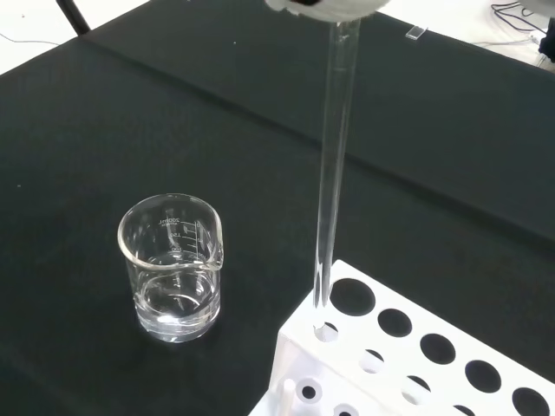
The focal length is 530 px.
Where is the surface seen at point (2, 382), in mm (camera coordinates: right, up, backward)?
(-194, -122, -373)

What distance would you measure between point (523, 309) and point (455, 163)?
0.190m

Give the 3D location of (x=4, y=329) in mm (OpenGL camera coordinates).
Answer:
(-207, -91, -402)

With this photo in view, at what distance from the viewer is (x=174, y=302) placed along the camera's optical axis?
1.209 feet

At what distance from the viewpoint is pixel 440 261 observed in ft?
1.591

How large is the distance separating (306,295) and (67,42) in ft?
1.587

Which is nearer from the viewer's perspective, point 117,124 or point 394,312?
point 394,312

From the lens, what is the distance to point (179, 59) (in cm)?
68.9

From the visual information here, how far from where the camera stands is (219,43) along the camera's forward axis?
0.726 m

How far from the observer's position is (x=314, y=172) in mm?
557

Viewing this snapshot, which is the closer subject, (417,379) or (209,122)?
(417,379)

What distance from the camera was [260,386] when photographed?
1.268 ft

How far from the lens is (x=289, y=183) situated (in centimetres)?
54.2

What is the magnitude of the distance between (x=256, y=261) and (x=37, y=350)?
18.3 cm

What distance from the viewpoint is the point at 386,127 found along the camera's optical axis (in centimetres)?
62.3

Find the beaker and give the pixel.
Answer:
[172, 267]

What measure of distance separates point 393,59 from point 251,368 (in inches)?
19.84

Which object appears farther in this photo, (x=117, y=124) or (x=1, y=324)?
(x=117, y=124)
